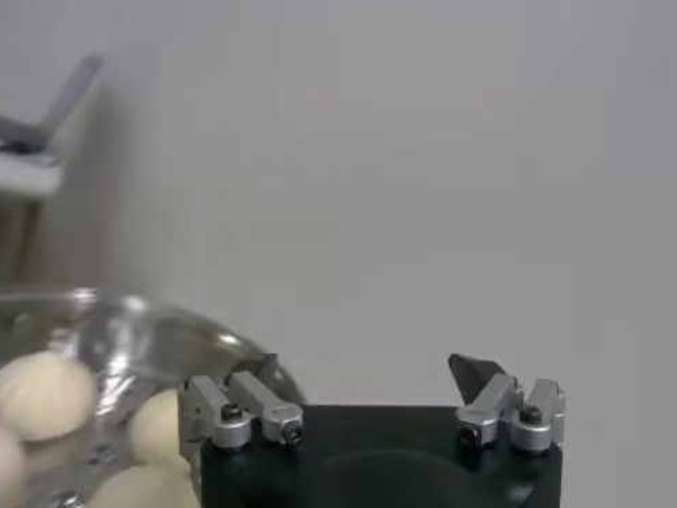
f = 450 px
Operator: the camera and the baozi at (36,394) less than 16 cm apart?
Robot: No.
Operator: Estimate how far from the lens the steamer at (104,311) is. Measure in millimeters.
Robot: ~446 mm.
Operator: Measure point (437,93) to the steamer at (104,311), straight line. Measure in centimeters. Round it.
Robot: ~45 cm.
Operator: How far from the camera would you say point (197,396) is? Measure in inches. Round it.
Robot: ~6 in.
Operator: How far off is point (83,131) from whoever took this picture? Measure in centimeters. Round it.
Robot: ~123 cm.
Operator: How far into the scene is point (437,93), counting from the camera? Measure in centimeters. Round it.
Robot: ~56 cm.
